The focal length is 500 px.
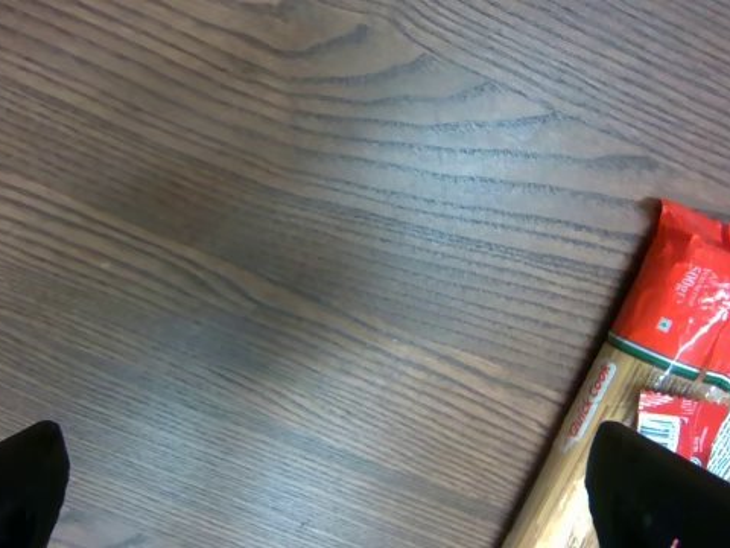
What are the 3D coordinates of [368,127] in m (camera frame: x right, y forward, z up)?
(0.001, 0.225, 0.067)

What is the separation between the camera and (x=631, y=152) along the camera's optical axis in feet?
0.783

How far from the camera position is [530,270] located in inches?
9.72

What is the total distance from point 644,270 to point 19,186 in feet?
0.964

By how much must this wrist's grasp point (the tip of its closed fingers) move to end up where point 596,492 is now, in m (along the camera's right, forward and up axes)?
(0.049, -0.007, -0.003)

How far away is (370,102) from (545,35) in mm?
81

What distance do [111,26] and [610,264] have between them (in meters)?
0.255

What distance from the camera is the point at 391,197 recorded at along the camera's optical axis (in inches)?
9.19

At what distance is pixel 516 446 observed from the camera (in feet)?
0.877

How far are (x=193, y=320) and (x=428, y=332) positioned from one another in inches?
4.57

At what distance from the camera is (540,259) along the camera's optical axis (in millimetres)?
246

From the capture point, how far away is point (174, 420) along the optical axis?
0.813 feet

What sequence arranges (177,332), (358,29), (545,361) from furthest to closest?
(545,361)
(177,332)
(358,29)

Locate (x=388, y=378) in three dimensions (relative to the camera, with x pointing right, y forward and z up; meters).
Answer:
(0.011, 0.253, -0.053)

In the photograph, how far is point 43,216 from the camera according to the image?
220 millimetres

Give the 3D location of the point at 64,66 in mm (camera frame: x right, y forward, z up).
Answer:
(-134, 207, 93)

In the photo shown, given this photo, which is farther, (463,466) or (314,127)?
(463,466)

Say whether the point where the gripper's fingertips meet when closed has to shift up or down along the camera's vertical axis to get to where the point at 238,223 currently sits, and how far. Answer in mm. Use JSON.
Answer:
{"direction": "up", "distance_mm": 58}

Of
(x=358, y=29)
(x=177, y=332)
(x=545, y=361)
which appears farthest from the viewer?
(x=545, y=361)

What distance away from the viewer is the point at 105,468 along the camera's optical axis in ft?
0.821

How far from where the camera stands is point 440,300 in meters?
0.246

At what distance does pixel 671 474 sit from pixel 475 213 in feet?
0.568

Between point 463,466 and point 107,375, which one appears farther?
point 463,466

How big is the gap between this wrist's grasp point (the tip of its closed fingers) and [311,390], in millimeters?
159

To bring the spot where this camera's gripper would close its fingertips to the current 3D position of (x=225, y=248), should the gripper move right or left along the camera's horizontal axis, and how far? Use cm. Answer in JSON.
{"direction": "left", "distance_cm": 5.7}

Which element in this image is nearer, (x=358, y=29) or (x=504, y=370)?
(x=358, y=29)

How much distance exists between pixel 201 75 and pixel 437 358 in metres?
0.174
